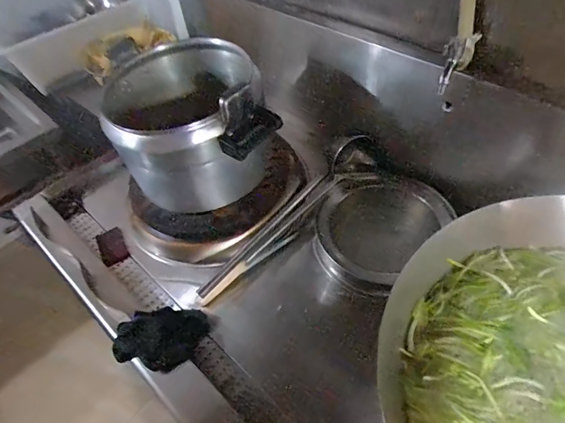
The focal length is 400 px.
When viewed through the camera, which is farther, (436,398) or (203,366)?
(203,366)

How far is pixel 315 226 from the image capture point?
0.927 m

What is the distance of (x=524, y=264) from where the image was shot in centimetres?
63.9

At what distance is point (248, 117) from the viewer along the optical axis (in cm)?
76.0

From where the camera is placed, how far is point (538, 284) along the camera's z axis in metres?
0.613

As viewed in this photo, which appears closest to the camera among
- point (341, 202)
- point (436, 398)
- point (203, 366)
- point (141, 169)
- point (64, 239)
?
point (436, 398)

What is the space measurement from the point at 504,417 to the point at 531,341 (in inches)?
4.66

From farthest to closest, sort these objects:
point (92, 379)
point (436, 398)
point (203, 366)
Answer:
point (92, 379) → point (203, 366) → point (436, 398)

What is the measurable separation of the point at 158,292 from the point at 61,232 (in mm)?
391

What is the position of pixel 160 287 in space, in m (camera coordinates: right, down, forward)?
(-0.270, 0.168, 0.872)

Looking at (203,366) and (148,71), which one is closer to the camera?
(203,366)

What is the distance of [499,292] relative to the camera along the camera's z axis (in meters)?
0.606

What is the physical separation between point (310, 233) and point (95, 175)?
0.553 m

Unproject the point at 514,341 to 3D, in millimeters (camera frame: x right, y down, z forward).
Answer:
(330, 185, 562)

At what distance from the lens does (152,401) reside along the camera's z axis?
137.6 cm

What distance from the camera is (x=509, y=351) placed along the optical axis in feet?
1.822

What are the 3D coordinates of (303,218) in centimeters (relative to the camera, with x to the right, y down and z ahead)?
(4.9, 1.7, 92.6)

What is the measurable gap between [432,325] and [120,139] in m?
0.726

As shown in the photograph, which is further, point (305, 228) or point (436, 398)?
point (305, 228)

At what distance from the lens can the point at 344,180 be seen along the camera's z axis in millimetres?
967

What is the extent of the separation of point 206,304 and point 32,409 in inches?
36.08

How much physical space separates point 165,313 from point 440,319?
510 mm

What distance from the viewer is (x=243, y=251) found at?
2.817ft
